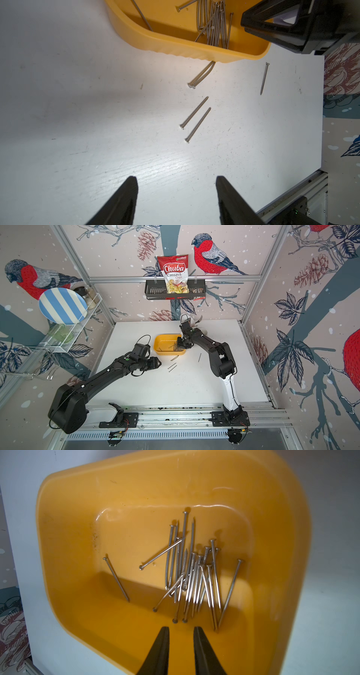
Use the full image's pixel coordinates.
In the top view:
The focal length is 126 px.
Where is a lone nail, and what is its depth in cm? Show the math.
Position in the image: (264, 77)
Opposite edges: (261, 94), (268, 62)
Size in pixels = sqrt((268 - 261)^2 + (94 - 62)^2) = 33 px
Actual size ≈ 7.5 cm
Distance = focal length * actual size / size in pixels = 126 * 7.5 / 33 = 28.6 cm
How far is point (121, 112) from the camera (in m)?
0.167
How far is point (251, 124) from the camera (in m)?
0.292
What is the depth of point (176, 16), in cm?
19.4
